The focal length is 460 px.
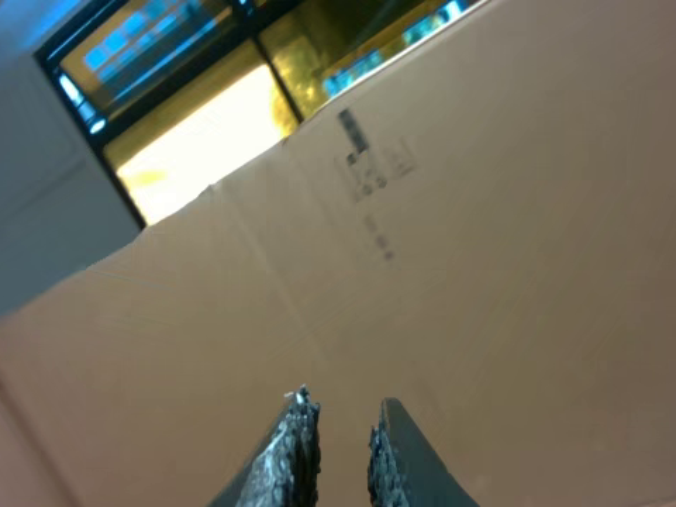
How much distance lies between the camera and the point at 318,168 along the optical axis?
2.303ft

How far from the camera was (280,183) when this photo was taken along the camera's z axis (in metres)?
0.724

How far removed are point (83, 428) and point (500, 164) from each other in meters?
0.967

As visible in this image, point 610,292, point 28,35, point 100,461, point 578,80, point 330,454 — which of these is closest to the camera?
point 578,80

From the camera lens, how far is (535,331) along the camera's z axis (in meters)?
0.662

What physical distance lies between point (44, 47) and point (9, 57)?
22.0 cm

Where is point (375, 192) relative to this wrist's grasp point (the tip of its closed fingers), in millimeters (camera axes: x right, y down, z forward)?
(54, -126, 590)

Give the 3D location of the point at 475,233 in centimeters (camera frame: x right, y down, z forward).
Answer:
(19.9, -3.0, 65.6)

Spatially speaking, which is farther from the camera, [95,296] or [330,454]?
[95,296]

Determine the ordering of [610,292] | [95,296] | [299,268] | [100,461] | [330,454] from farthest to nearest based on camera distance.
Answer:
[100,461]
[95,296]
[330,454]
[299,268]
[610,292]

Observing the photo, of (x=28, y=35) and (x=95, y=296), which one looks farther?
(x=28, y=35)

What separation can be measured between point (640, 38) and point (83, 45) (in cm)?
341.9

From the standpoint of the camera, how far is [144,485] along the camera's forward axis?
949mm

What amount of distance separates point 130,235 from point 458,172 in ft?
9.934

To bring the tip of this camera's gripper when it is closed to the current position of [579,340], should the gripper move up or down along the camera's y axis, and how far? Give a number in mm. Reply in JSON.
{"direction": "down", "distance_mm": 91}

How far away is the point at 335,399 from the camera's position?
77.7 centimetres

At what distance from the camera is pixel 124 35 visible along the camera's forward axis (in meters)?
2.993

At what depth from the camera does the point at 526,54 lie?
0.593 m

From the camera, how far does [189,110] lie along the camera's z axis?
3.140 metres

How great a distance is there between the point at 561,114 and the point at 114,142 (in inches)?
132.08

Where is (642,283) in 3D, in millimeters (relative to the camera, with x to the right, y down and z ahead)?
(418, 42, 609)

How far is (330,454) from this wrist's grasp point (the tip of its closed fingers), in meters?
0.778

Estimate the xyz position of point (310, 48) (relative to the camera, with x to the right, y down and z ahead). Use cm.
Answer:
(-17.1, -129.7, 288.5)

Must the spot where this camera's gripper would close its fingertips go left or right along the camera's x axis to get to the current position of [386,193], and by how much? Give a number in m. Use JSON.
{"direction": "right", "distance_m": 0.070}

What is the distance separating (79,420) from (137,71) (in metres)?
2.730

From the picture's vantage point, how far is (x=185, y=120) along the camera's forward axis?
3154 millimetres

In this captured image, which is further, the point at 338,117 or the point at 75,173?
the point at 75,173
